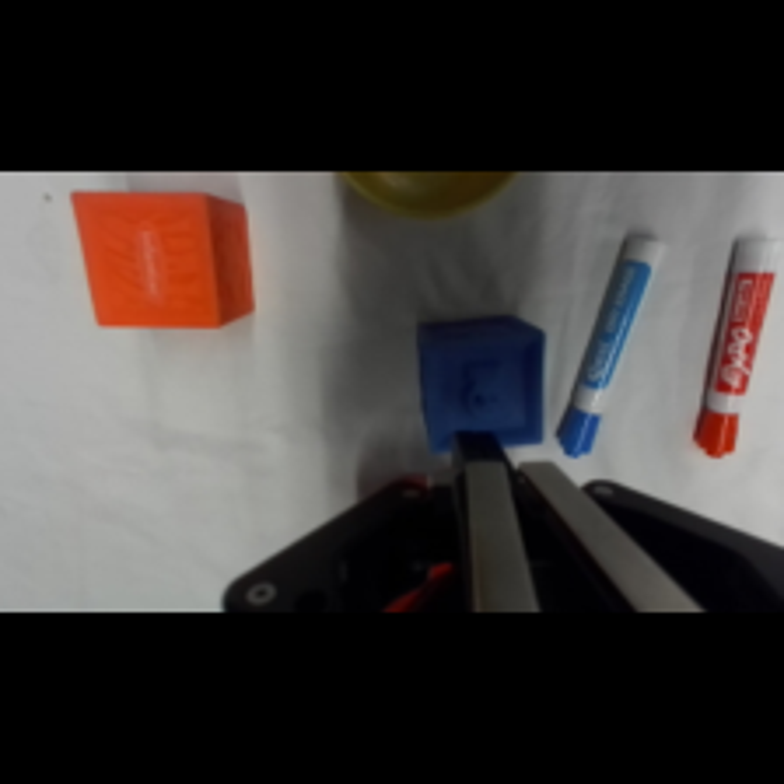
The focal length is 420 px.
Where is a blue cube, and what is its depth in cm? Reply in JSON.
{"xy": [477, 383], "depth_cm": 20.6}
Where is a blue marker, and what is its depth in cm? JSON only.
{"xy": [607, 344], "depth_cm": 23.9}
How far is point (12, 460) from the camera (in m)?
0.268
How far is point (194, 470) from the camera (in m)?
0.272
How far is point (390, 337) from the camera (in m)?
0.248
